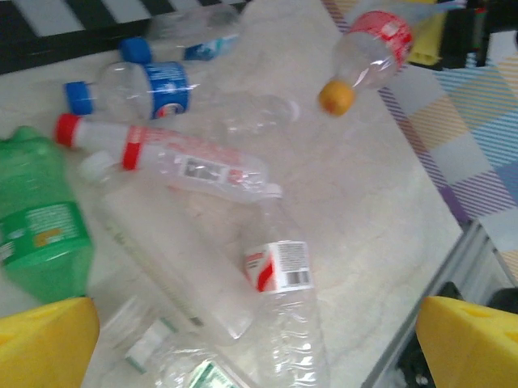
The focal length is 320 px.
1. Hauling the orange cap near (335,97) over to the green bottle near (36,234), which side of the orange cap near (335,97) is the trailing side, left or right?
right
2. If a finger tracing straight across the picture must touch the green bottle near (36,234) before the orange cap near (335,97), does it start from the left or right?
left
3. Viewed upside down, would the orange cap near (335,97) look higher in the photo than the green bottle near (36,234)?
no
